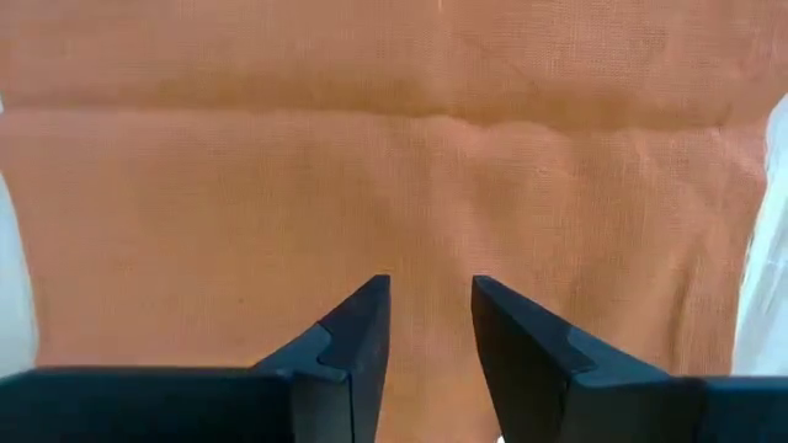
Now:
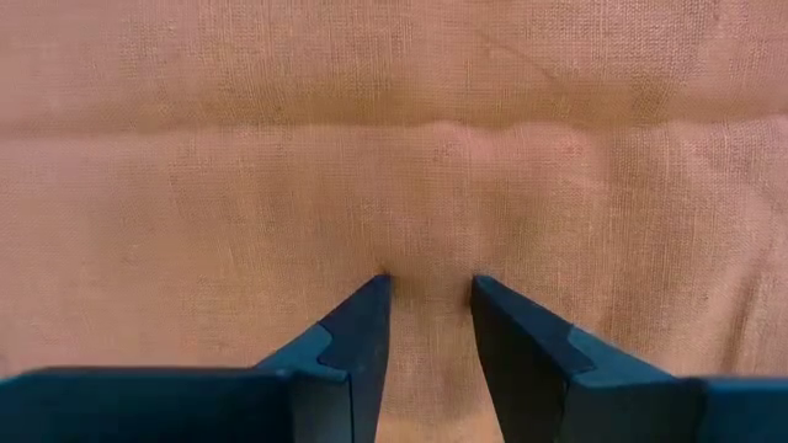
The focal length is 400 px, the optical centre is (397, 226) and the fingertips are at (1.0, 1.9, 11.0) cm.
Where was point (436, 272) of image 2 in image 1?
[432, 248]
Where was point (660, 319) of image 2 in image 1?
[616, 293]
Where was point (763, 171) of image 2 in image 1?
[700, 172]
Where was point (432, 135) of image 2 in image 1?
[435, 127]
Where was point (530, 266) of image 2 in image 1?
[511, 246]
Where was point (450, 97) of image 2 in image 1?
[450, 95]
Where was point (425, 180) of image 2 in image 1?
[426, 165]
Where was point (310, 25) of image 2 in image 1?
[341, 26]
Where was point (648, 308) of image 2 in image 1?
[606, 283]
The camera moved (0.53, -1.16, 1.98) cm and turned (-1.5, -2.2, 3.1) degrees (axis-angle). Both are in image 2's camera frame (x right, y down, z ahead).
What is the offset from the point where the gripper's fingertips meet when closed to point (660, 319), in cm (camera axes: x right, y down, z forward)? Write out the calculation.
In image 1: (616, 293)
Lens distortion: small
Corrected for the turn = (616, 293) rotated by (1.5, 2.2, -3.1) degrees = (639, 271)
Shift in y = 271 - 319 = -48 px
Pixels from centre = 271 - 226 = 45 px
Depth = (focal length * move down - pixels from centre * move ahead) / shift = (400 * (-1.16) - 45 * 1.98) / (-48) = (-464 - 89.1) / (-48) = -553.1 / (-48) = 11.5 cm
Right of the camera = (x - centre x) * depth / focal length = (660 - 397) * 11.5 / 400 = 7.6 cm
Down from the camera = (y - centre y) * depth / focal length = (319 - 226) * 11.5 / 400 = 2.7 cm
Offset = (right, down, depth) - fingertips = (7.6, 2.7, 11.5) - (1.0, 1.9, 11.0) = (6.6, 0.8, 0.5) cm
Between the fingers? no
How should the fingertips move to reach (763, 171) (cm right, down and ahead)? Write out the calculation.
In image 1: (700, 172)
Lens distortion: small
Corrected for the turn = (700, 172) rotated by (1.5, 2.2, -3.1) degrees = (723, 142)
Shift in x = 723 - 763 = -40 px
Pixels from centre = 723 - 397 = 326 px
Depth = (focal length * move right - pixels from centre * move ahead) / shift = (400 * 0.53 - 326 * 1.98) / (-40) = (212 - 645.48) / (-40) = -433.48 / (-40) = 10.8 cm
Right of the camera = (x - centre x) * depth / focal length = (763 - 397) * 10.8 / 400 = 9.9 cm
Down from the camera = (y - centre y) * depth / focal length = (171 - 226) * 10.8 / 400 = -1.5 cm
Offset = (right, down, depth) - fingertips = (9.9, -1.5, 10.8) - (1.0, 1.9, 11.0) = (8.9, -3.4, -0.2) cm
Between the fingers? no
